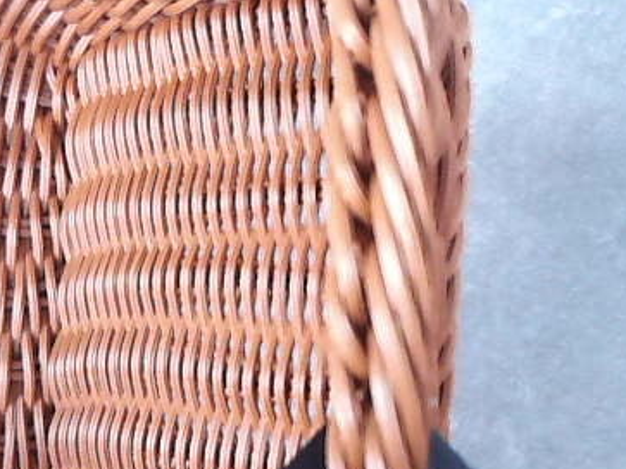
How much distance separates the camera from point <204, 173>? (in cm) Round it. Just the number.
21

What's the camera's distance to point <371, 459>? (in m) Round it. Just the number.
0.09

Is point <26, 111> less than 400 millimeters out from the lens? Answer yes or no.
Yes

